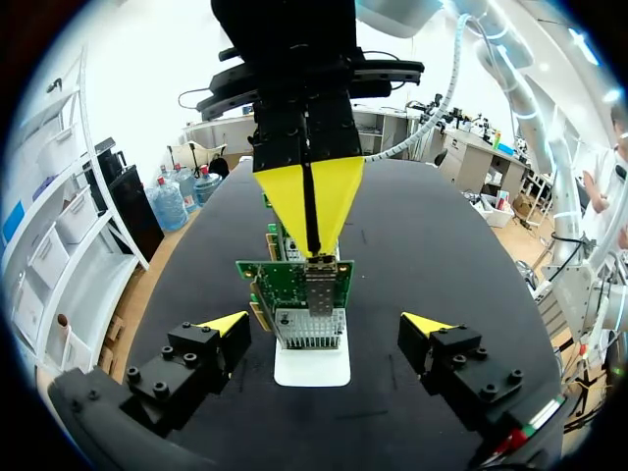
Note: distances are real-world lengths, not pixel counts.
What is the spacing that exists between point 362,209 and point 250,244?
0.756 ft

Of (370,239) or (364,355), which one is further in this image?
(370,239)

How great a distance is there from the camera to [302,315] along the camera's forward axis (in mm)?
145

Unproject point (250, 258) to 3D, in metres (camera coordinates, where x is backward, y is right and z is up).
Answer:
(-0.308, -0.114, -0.029)

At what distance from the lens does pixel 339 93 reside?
89mm

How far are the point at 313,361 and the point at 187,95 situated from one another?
10.419ft

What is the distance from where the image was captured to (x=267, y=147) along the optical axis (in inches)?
3.69

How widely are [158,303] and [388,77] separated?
1.224 ft

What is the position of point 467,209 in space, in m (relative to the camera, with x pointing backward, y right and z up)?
(-0.446, 0.380, 0.081)

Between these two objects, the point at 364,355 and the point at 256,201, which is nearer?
the point at 364,355

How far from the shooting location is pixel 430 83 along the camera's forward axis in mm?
2013

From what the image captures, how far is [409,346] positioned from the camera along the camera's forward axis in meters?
0.085

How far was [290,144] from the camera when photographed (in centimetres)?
9.3

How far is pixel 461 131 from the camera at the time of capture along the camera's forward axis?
1789 mm

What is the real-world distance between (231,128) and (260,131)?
3.289m

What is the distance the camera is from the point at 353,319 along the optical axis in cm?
23.8

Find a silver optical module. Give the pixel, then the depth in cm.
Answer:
(321,287), 10.5 cm

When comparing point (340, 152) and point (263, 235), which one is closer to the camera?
point (340, 152)
